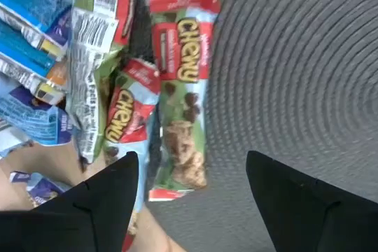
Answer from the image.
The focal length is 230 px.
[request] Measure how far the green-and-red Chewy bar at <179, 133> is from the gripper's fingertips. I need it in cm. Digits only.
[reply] 3.1
